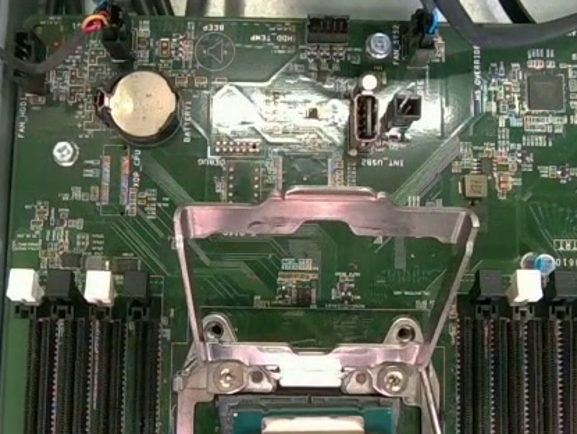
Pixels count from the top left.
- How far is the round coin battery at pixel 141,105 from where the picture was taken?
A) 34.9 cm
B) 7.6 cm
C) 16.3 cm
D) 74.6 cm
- C
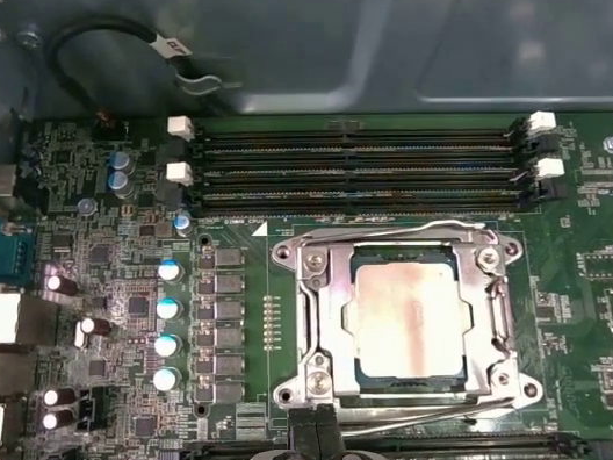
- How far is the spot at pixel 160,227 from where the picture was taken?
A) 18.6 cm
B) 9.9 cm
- A
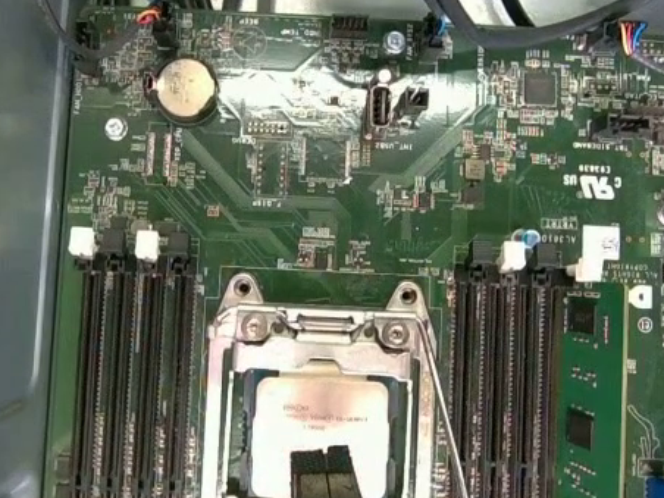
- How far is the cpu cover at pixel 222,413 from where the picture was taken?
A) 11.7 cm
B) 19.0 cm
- B
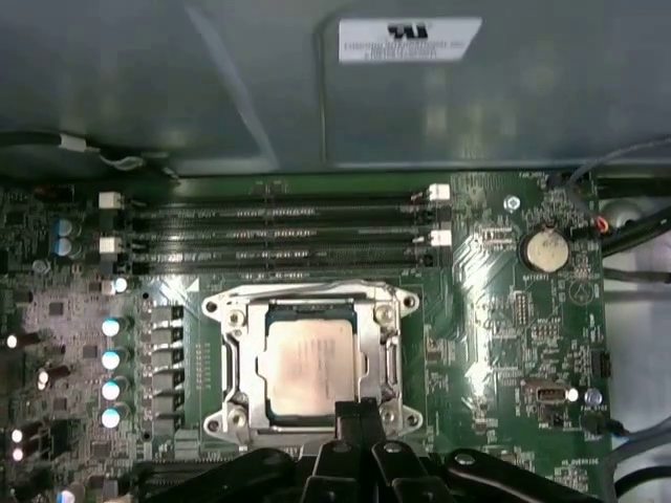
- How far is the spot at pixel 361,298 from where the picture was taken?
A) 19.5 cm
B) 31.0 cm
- A
